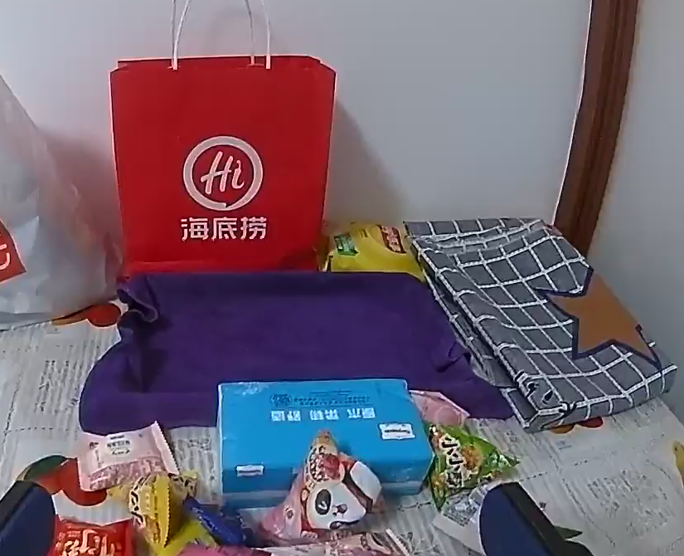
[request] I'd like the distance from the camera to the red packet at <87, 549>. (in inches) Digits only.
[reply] 10.6
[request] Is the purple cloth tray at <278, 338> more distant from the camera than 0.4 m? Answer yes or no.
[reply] yes
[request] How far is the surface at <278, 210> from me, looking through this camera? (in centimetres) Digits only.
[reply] 56.2
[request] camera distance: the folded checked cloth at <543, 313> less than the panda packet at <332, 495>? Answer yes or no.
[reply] no
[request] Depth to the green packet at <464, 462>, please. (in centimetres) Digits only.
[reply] 37.5
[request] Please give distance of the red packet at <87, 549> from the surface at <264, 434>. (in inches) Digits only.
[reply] 5.9
